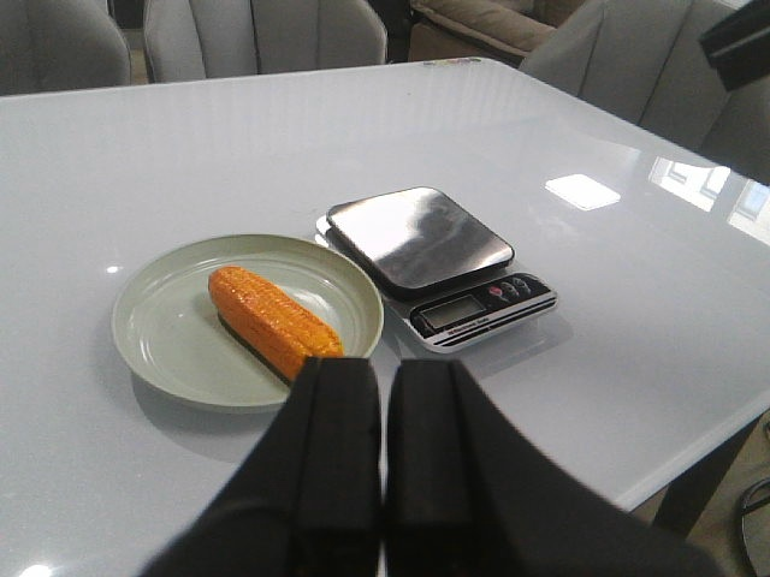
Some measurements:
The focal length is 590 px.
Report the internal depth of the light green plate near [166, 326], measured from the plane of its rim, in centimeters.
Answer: 2.0 cm
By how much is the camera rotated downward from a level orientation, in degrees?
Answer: 38°
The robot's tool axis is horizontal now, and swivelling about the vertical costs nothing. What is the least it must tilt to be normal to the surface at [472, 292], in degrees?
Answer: 86°
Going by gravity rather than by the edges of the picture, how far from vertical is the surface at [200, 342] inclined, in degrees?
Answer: 87°
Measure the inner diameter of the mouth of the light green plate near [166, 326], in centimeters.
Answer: 18.4 cm
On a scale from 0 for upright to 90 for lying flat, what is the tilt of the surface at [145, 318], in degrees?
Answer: 66°
